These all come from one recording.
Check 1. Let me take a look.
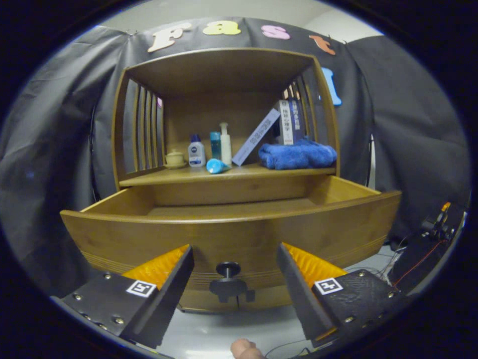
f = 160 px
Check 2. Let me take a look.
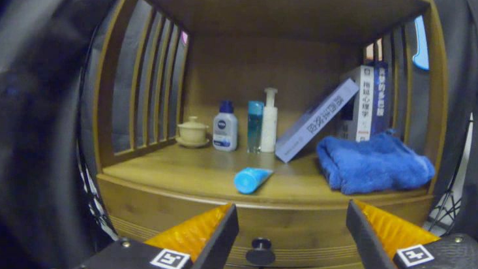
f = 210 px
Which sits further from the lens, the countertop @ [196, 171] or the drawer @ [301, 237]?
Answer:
the countertop
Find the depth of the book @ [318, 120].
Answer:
406 mm
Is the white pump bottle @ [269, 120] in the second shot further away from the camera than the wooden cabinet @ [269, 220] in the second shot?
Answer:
yep
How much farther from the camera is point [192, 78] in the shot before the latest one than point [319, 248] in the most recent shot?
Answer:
278 mm
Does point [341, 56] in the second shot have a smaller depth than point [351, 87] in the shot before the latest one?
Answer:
yep
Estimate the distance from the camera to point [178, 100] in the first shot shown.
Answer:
565 mm
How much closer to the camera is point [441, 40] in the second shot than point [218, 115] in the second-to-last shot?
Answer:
411 mm
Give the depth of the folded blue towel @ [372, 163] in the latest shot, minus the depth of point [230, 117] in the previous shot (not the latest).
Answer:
-360 mm
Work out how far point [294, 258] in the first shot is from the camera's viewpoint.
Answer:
113 mm
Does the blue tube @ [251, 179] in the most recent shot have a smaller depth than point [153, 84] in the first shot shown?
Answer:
yep
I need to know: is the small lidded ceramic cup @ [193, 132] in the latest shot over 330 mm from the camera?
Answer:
yep
